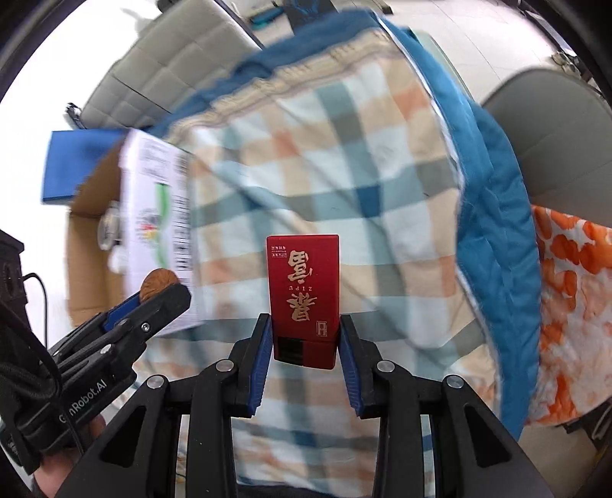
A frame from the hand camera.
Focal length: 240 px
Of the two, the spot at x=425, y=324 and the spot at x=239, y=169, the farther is the spot at x=239, y=169.
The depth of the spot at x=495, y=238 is 5.8 inches.
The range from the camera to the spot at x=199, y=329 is 10.3 inches.
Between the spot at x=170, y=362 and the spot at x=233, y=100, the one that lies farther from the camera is the spot at x=170, y=362.
